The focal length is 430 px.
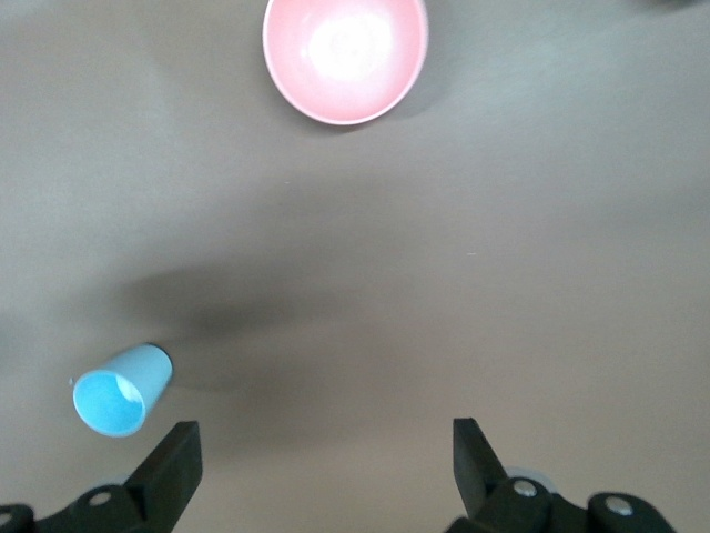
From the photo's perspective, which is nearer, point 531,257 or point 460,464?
point 460,464

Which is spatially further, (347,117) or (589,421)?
(589,421)

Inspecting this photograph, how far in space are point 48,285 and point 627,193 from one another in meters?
0.641

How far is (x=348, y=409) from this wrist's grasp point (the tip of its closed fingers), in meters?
0.371

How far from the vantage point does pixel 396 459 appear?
0.535 metres

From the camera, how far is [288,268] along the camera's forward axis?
47.0 centimetres

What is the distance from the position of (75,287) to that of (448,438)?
1.564 feet

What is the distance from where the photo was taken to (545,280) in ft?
1.482

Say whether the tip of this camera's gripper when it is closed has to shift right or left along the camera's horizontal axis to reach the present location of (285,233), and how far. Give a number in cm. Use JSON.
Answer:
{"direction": "left", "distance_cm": 6.6}

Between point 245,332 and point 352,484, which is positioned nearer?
point 245,332

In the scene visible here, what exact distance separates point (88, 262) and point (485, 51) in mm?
476

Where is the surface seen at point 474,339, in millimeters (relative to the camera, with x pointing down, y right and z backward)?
(79, 130, -478)

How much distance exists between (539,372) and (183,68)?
49.4 centimetres

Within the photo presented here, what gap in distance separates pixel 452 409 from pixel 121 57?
1.691ft

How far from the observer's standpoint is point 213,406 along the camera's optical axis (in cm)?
53.2

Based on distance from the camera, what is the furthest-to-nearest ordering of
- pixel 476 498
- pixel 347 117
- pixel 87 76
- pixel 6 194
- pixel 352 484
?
pixel 352 484 → pixel 6 194 → pixel 87 76 → pixel 347 117 → pixel 476 498

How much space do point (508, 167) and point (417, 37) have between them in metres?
0.152

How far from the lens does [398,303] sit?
473 mm

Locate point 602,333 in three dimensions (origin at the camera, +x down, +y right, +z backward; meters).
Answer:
(0.071, 0.267, -0.465)

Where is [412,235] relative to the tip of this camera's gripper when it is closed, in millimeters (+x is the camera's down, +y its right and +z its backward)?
(-93, 67, -285)

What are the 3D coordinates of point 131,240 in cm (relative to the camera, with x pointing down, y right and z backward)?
(-3.1, -25.1, -47.4)

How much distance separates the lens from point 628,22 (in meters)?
0.376

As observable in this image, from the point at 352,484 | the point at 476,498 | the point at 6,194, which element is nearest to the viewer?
the point at 476,498

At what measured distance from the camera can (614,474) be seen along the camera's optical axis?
1.697 feet

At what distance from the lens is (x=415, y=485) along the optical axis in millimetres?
545

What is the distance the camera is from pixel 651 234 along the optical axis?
1.407 feet

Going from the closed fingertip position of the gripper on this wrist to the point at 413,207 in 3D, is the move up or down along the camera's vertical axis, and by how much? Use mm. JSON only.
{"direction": "up", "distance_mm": 122}
